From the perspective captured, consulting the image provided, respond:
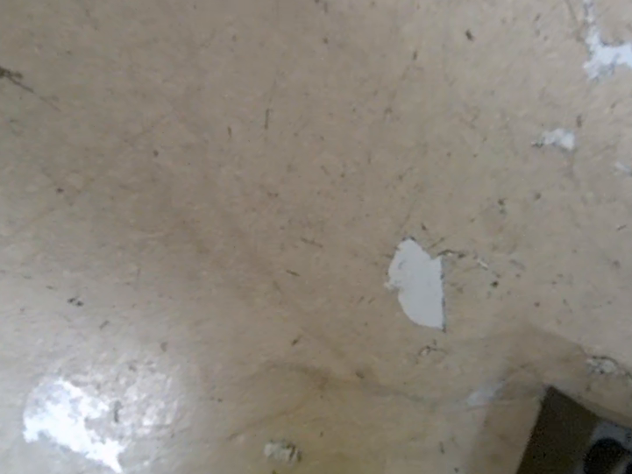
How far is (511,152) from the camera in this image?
0.120 m

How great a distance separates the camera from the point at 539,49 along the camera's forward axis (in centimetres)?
12.0

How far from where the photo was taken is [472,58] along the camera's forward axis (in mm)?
119

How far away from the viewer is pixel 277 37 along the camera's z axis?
4.64 inches

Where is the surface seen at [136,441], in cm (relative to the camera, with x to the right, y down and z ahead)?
(-3.6, 3.9, 11.8)

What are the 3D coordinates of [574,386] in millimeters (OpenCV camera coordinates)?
(55, 30, 121)

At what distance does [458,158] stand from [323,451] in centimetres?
6.3

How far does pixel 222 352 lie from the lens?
4.67 inches

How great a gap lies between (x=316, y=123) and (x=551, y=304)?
60 mm

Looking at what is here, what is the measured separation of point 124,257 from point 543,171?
0.284 ft

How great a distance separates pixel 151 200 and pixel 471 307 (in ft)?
0.222

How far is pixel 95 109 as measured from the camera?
0.384 feet

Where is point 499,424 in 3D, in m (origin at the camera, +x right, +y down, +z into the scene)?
(0.039, 0.037, 0.121)

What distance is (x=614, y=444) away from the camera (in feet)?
0.339

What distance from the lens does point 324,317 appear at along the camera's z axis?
11.9 cm

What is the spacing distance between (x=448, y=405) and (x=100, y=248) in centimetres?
7.7

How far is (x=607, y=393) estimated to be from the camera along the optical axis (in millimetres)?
121

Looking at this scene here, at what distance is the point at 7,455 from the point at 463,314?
0.096 metres
